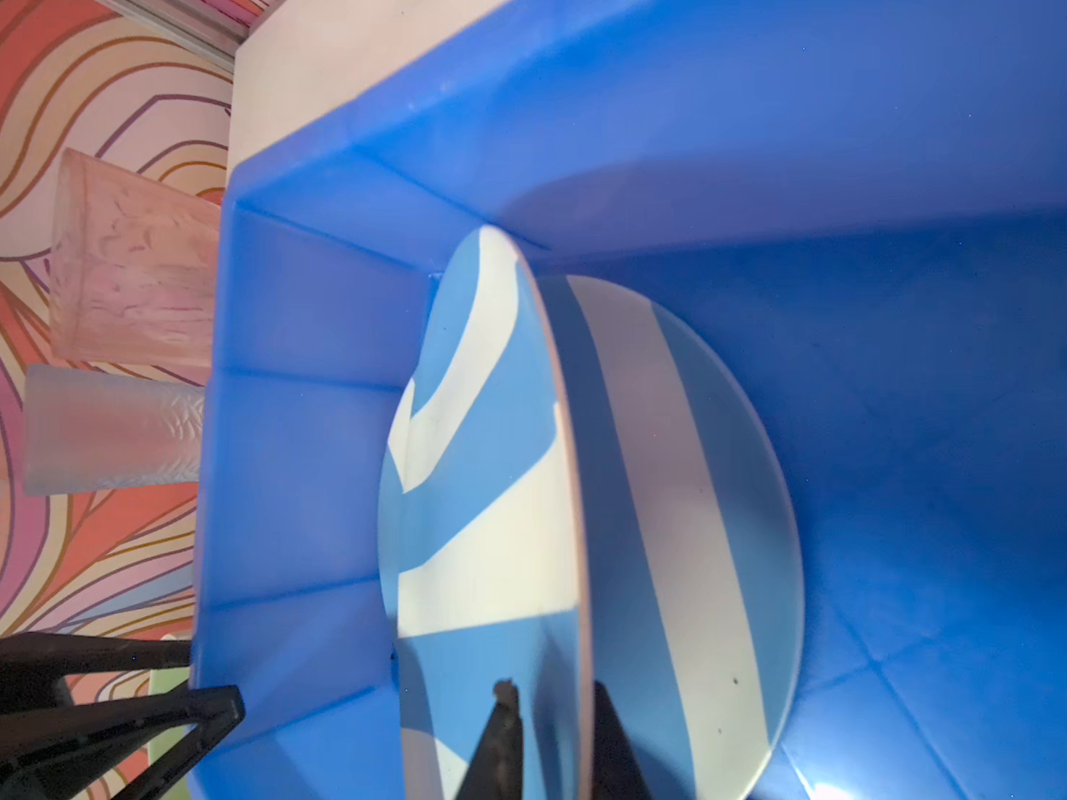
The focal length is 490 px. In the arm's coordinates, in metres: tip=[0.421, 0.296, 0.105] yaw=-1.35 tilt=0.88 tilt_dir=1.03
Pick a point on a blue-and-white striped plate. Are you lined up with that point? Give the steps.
Blue-and-white striped plate: at (486, 527)
Where the gripper would land if lowered straight down: (674, 638)
Offset right in the picture ≈ -0.027 m
Offset up in the picture ≈ 0.031 m
Picture right, in the arm's axes = (cos(yaw), sin(yaw)) = (cos(-1.35), sin(-1.35)) = (0.219, -0.976)
Picture up, in the arm's axes = (-sin(yaw), cos(yaw)) = (0.976, 0.219)
Move = offset right * picture right + offset up * picture up = -0.027 * (0.219, -0.976) + 0.031 * (0.976, 0.219) = (0.024, 0.033) m
Goal = tip + move = (0.421, 0.296) + (0.024, 0.033) = (0.445, 0.329) m
Length of the move = sqrt(0.024^2 + 0.033^2) = 0.041 m
Lined up (within 0.02 m)? 0.041 >= 0.02, so no
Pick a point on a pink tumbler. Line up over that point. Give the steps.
Pink tumbler: at (132, 263)
Where the gripper would land if lowered straight down: (674, 638)
Offset right in the picture ≈ -0.190 m
Offset up in the picture ≈ 0.125 m
Picture right, in the arm's axes = (cos(yaw), sin(yaw)) = (cos(-1.35), sin(-1.35)) = (0.219, -0.976)
Picture up, in the arm's axes = (-sin(yaw), cos(yaw)) = (0.976, 0.219)
Move = offset right * picture right + offset up * picture up = -0.190 * (0.219, -0.976) + 0.125 * (0.976, 0.219) = (0.080, 0.213) m
Goal = tip + move = (0.421, 0.296) + (0.080, 0.213) = (0.501, 0.509) m
Length of the move = sqrt(0.080^2 + 0.213^2) = 0.228 m
Lined up already (within 0.02 m)? 0.228 >= 0.02, so no
